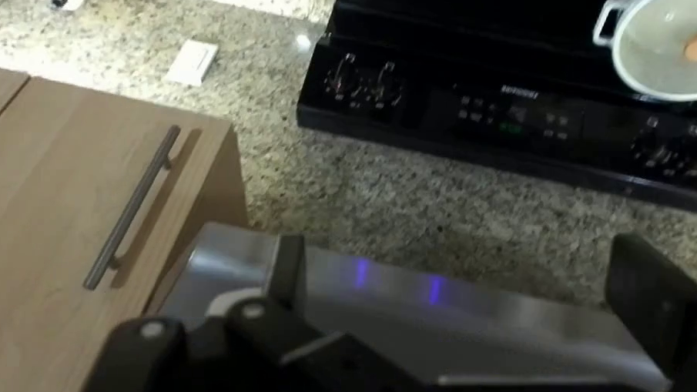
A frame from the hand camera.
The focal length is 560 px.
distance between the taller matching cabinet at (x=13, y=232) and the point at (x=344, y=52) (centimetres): 67.8
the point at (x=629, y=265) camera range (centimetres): 14.9
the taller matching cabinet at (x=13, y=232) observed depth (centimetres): 58.4
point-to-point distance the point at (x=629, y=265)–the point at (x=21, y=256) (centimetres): 58.1
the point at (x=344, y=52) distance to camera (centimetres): 108.4
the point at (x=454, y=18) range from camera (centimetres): 105.7
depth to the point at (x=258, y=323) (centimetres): 11.0
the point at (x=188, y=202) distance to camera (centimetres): 62.3
